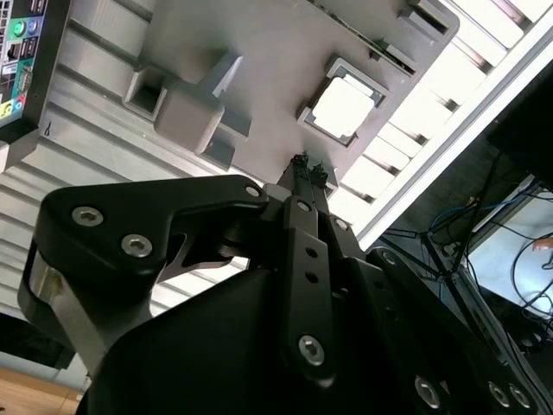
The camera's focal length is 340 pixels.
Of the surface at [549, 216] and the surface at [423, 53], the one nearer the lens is the surface at [423, 53].
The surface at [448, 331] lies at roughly 0.09 meters from the camera.
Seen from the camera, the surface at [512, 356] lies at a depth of 1.01 meters.
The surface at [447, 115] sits 0.32 meters from the camera.
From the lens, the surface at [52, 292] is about 0.08 meters away.
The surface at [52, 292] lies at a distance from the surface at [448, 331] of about 0.10 meters.
